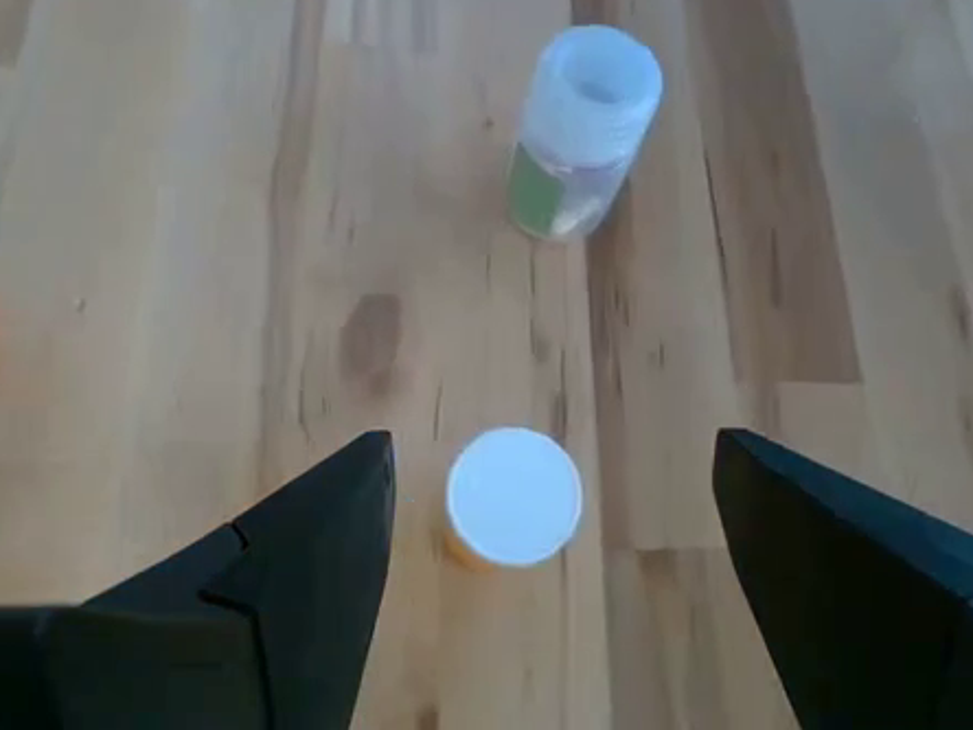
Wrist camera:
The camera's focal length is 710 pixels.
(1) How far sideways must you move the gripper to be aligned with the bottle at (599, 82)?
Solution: 1.5 centimeters right
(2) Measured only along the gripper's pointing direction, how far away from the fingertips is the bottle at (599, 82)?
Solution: Approx. 9.0 centimeters
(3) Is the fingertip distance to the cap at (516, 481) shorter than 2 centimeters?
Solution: No
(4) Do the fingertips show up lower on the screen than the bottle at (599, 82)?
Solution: Yes
